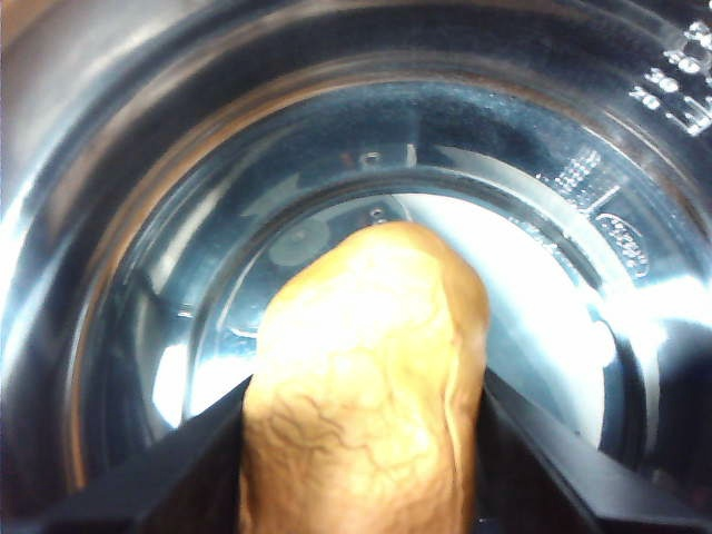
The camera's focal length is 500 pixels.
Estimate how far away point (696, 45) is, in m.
0.097
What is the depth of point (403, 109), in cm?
15.0
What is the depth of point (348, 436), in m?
0.085
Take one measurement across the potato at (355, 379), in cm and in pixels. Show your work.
Physical size ≈ 4.4 cm
Opposite edges: (255, 374), (481, 386)
Apparent size = √((481 − 255)² + (386 − 374)²) = 226 px
